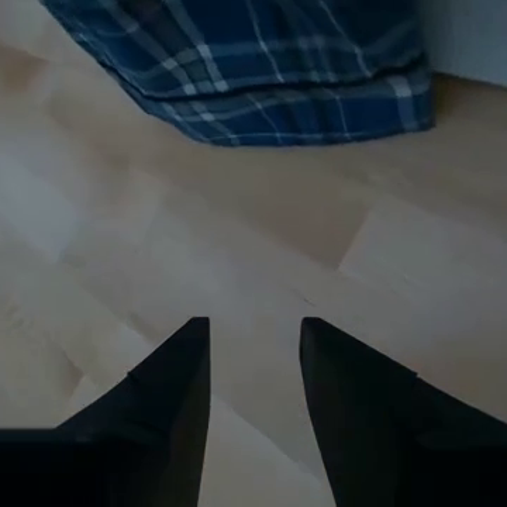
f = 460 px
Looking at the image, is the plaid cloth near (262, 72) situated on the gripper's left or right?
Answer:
right
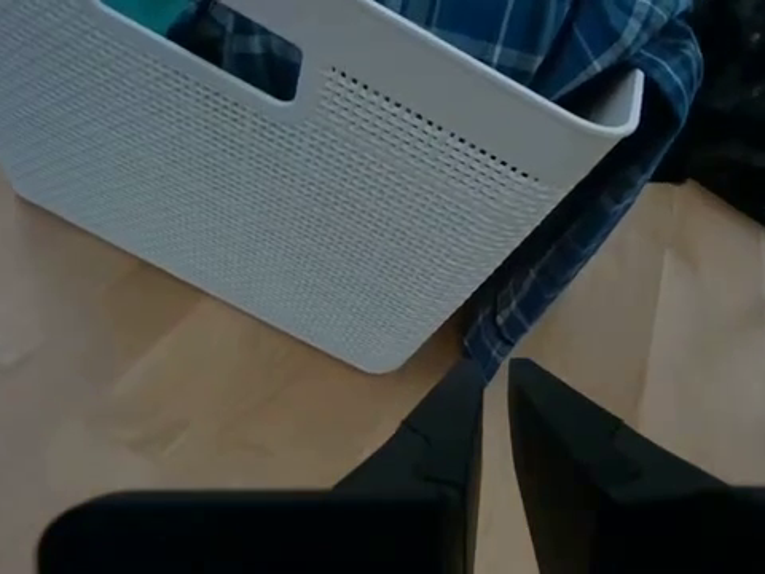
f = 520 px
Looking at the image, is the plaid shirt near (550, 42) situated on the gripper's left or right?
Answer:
right
